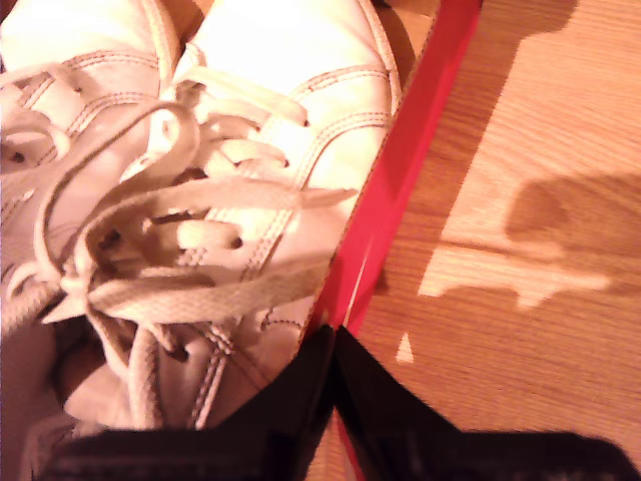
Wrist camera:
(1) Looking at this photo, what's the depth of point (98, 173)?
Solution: ~16 centimetres
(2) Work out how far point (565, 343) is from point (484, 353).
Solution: ~3 centimetres
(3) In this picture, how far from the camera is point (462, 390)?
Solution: ~18 centimetres
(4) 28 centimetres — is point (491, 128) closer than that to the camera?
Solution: Yep
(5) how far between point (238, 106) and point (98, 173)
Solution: ~5 centimetres
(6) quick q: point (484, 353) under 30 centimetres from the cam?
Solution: Yep
